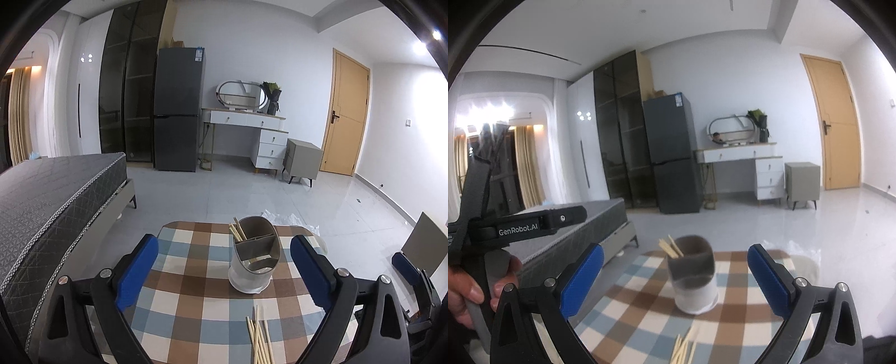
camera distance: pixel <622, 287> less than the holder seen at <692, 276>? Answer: No.
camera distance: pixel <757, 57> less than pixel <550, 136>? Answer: Yes.
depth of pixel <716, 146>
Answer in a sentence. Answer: The camera is 2.23m from pixel <716, 146>.
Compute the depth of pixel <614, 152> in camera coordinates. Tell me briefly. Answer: About 2.23m.
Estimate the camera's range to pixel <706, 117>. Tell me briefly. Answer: Looks like 2.17m.
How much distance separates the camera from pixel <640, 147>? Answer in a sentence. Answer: It's roughly 2.09m from the lens.
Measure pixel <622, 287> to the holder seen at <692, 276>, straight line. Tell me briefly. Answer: approx 0.26m
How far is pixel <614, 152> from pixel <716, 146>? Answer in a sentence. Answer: I'd say 1.41m.
